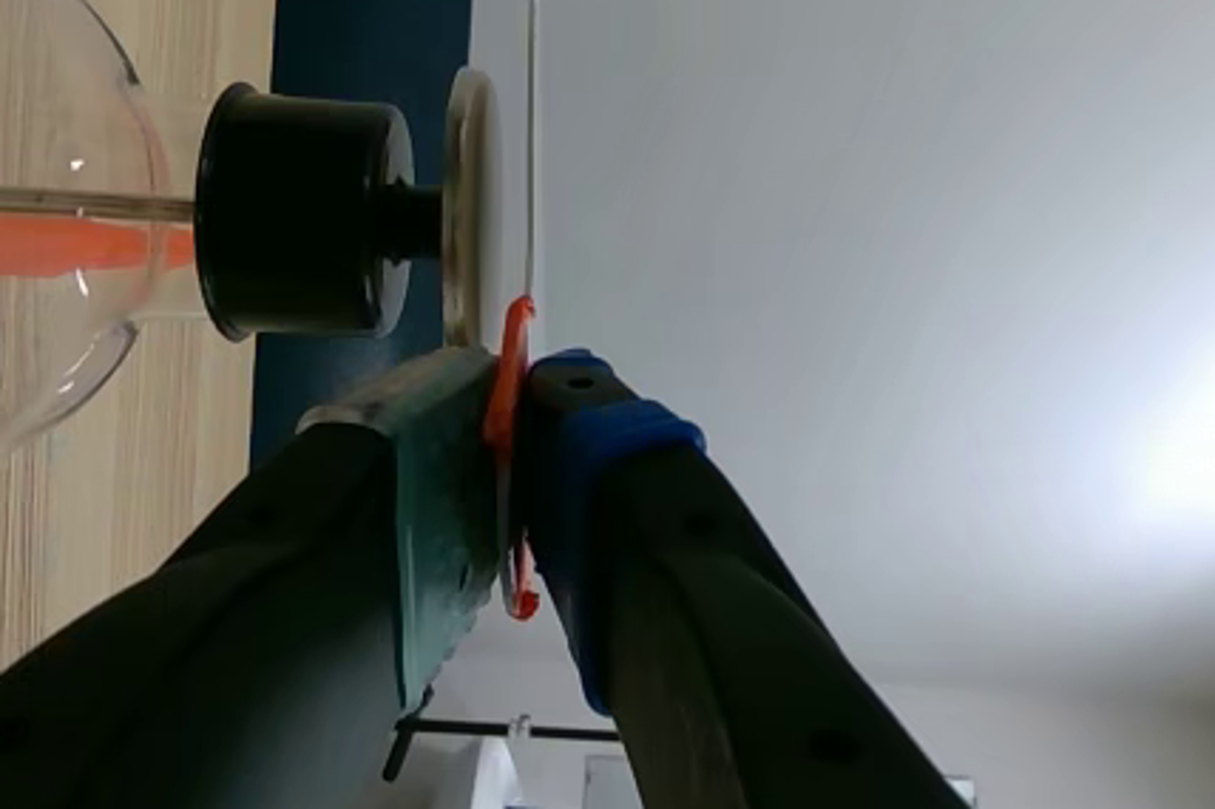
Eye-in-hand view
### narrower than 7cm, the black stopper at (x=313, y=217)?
Yes

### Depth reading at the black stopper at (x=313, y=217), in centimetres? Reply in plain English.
15.2cm.

